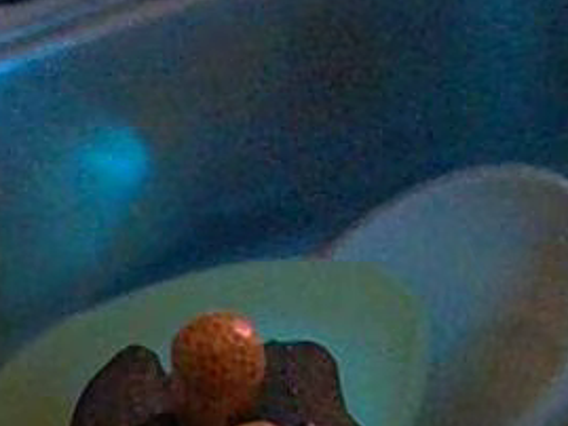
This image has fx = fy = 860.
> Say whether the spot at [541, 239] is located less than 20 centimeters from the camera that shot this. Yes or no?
no
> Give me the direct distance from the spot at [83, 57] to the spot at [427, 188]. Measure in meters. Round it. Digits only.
0.17
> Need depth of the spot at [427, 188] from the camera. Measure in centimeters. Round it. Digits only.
40
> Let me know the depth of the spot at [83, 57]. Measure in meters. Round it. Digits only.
0.39
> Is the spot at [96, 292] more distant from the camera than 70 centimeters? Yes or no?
no
